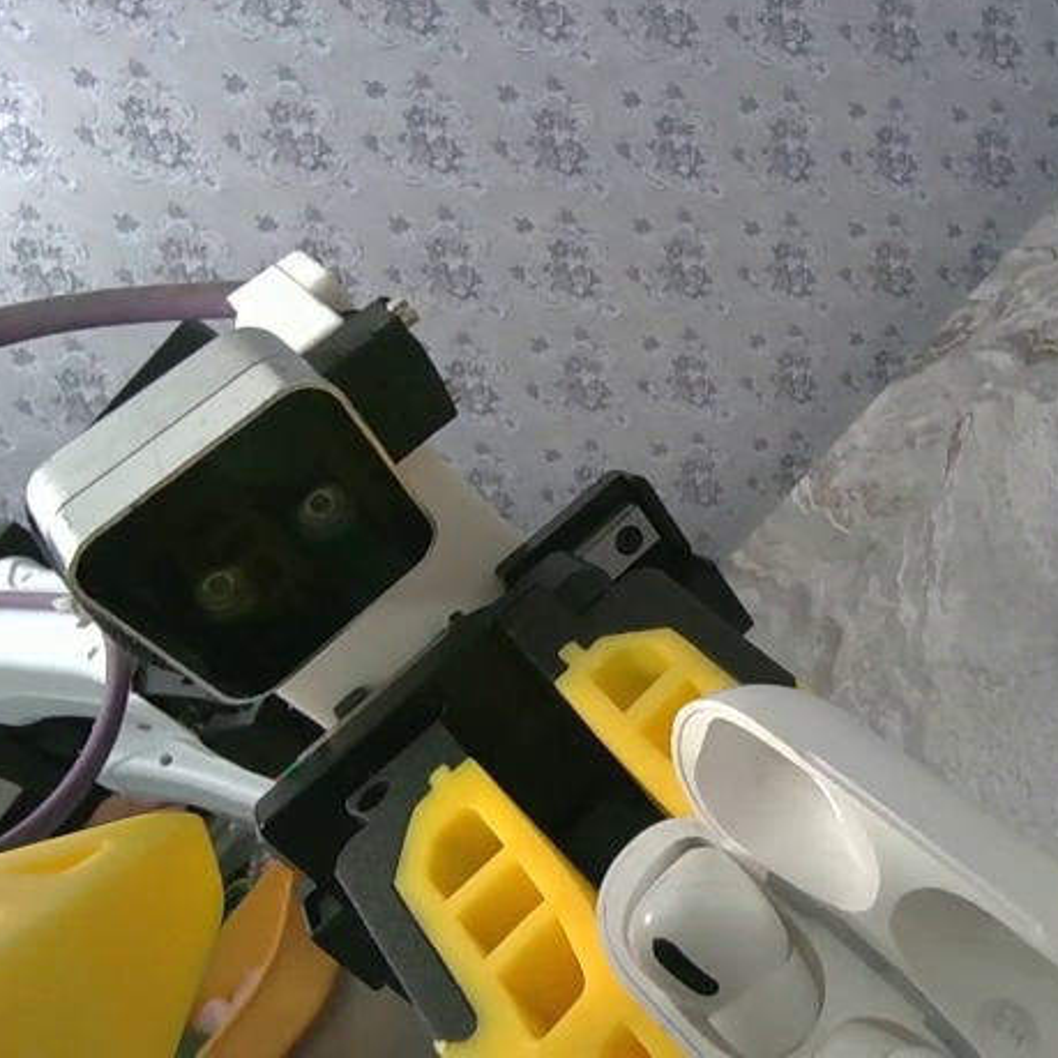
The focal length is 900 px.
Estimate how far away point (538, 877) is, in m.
0.121
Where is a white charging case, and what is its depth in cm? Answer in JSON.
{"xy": [955, 943], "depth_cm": 8.3}
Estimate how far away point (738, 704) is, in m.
0.097
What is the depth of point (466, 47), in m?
0.599
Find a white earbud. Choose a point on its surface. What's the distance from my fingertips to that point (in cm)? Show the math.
Where the fingertips would meet: at (658, 846), depth ≈ 9.3 cm
White earbud: at (708, 936), depth ≈ 9.6 cm
Ahead = object depth - fingertip depth = 9.6 - 9.3 = 0.3 cm
Right of the fingertips ≈ 0.5 cm
Down from the fingertips ≈ 1.1 cm
Distance = √(ahead² + right² + down²) = √(0.3² + 0.5² + 1.1²) = 1.2 cm
